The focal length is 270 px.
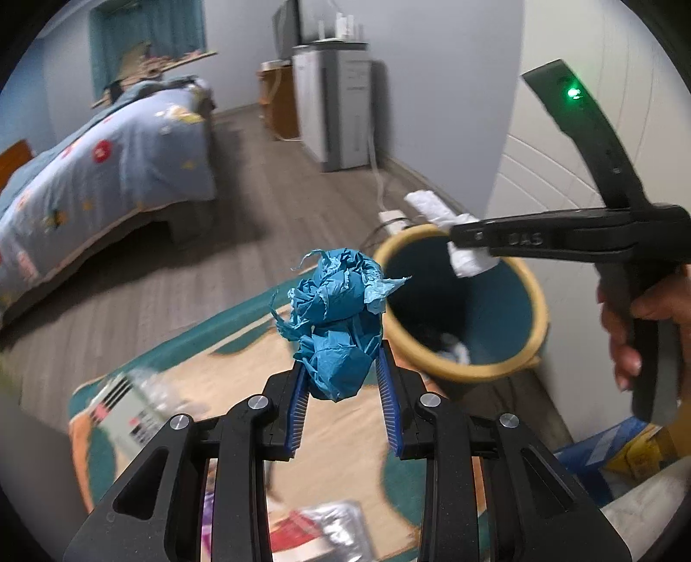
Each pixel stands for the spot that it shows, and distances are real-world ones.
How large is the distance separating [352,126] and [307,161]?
1.066 feet

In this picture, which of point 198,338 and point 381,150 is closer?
point 198,338

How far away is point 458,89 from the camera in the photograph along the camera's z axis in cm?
58.3

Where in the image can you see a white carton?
(125, 407)

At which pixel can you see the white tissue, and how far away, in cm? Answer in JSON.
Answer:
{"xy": [469, 262], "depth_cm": 18.8}

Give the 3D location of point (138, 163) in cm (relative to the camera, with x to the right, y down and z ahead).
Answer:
(-60.7, -35.6, 53.7)

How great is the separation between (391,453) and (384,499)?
0.162ft

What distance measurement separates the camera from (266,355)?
0.972 ft

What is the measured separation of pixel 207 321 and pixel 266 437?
0.981ft

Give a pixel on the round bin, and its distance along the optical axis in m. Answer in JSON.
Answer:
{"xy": [536, 311], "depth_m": 0.300}

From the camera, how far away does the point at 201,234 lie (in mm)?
843

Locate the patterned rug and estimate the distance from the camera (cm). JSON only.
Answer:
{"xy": [233, 381], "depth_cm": 27.8}

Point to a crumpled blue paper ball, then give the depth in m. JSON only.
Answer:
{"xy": [335, 320], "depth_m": 0.107}

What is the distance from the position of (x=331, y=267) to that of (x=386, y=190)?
3.227 feet

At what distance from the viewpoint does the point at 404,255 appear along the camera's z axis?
403 mm

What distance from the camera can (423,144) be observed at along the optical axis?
2.808ft

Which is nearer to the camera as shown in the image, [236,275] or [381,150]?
[236,275]

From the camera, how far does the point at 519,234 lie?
0.352 ft

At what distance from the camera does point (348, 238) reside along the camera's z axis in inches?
31.89

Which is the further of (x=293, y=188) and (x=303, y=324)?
(x=293, y=188)

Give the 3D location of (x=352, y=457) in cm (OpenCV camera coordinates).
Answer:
(0.6, 16.9, 22.3)

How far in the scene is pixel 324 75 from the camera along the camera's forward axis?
0.797 meters
